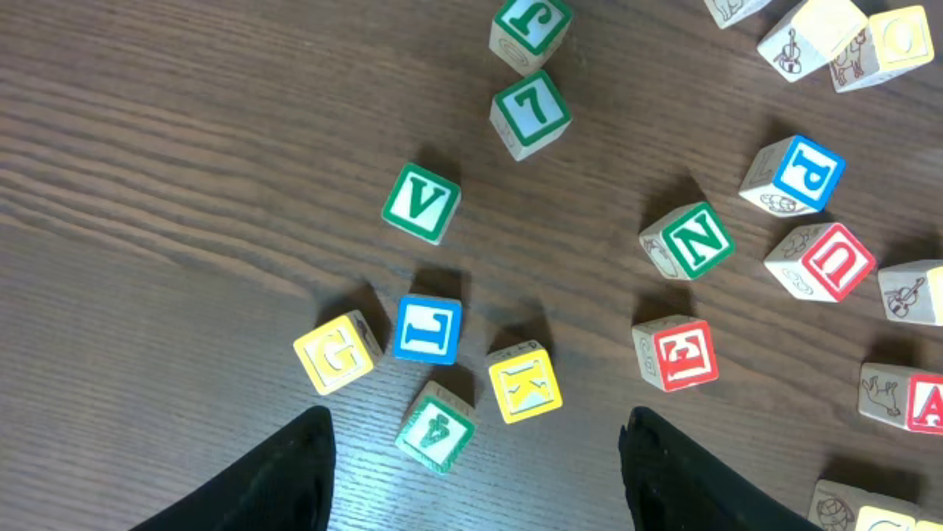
Query: Need depth of the yellow block at (522, 375) from the camera. Tell me briefly.
Result: About 23.3 cm from the camera.
Query: Judging by the image, how wide do you think the yellow block at (522, 375) is? Answer in a sentence.
Result: I'd estimate 2.9 cm.
Query: Does the width of the blue block at (428, 334) exceed 4 cm? (yes/no)
Result: No
Query: How far is the blue block at (428, 334) away from the yellow block at (522, 375)? Tell me briefly.
Result: About 5.0 cm.
